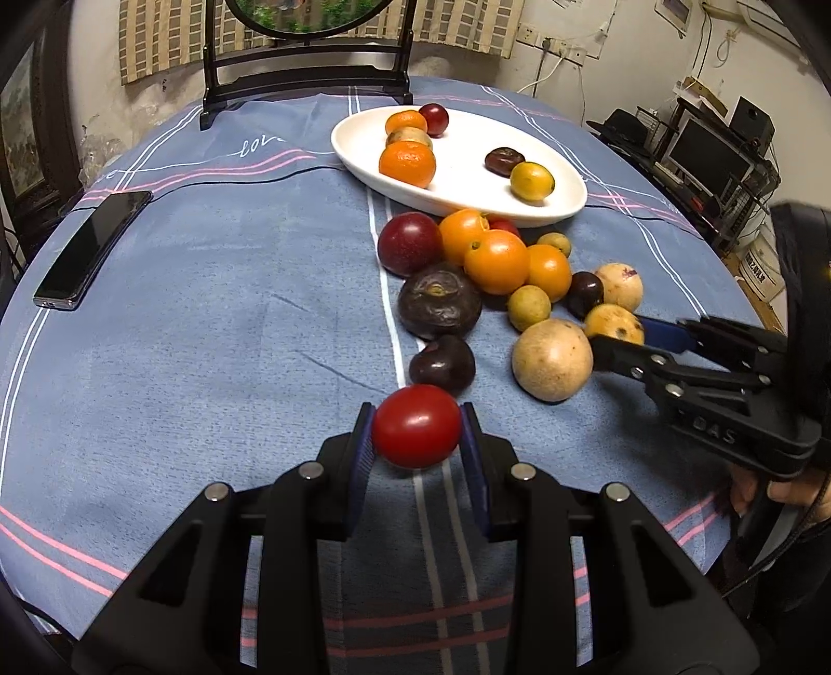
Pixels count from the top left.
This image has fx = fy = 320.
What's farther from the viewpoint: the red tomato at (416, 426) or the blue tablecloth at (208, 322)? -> The blue tablecloth.
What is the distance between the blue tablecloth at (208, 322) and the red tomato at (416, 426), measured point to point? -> 13.4 centimeters.
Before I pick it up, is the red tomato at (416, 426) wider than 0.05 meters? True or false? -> False.
